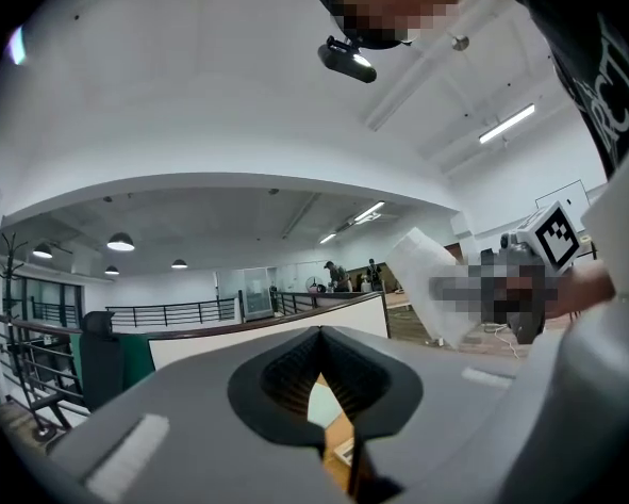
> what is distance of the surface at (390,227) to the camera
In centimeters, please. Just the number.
485.4
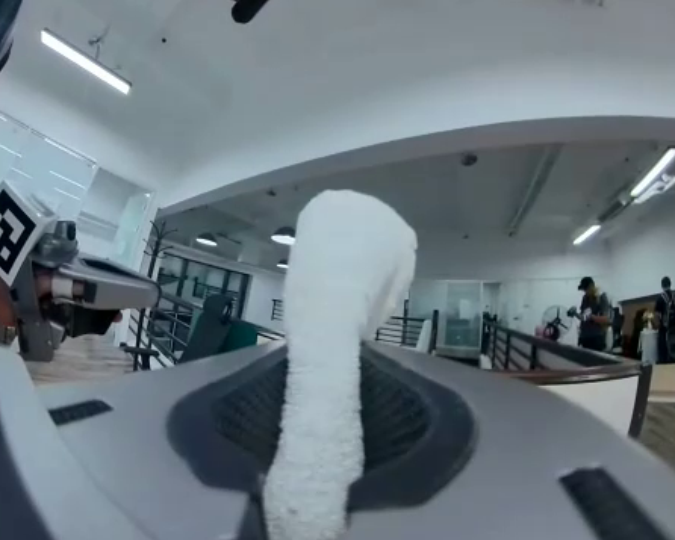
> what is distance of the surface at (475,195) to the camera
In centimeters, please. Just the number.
351.0
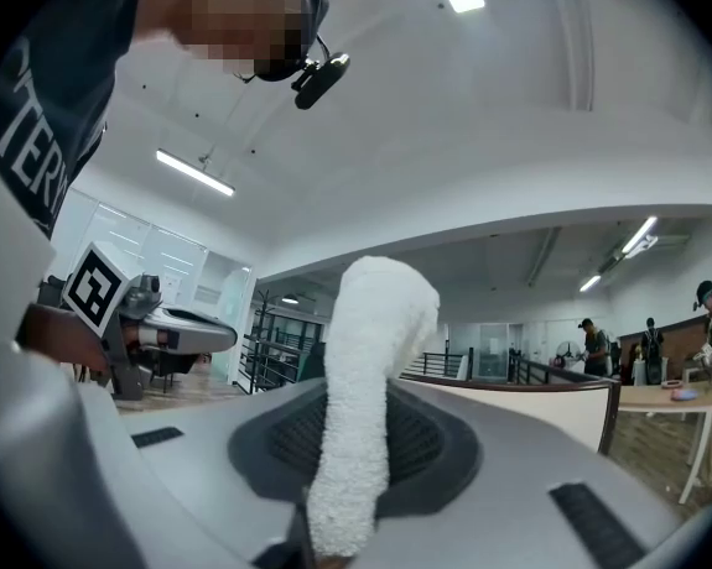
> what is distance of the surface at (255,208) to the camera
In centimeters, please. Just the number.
330.0
